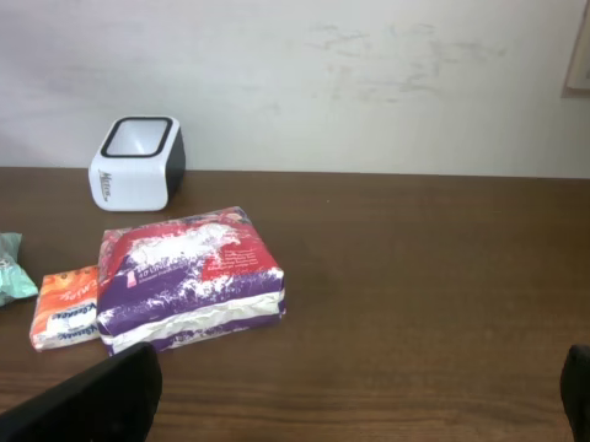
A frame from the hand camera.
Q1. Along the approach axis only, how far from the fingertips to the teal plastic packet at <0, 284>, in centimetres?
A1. Counting only the direction the gripper points, the teal plastic packet at <0, 284> is ahead of the jaw tips by 18 cm.

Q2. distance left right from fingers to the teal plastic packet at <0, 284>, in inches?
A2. Lining my fingers up with the teal plastic packet at <0, 284> takes a sideways move of 11 in left.

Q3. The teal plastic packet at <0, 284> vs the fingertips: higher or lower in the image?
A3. In the image, the teal plastic packet at <0, 284> appears higher than the fingertips.

